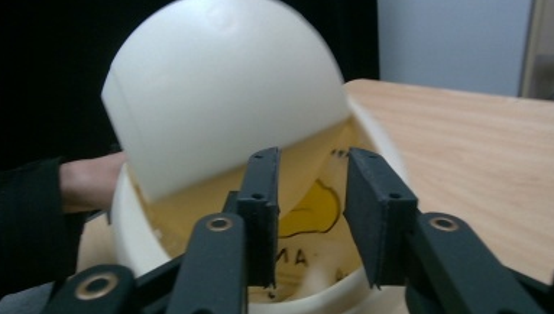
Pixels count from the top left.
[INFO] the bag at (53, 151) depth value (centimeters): Can't see any bag
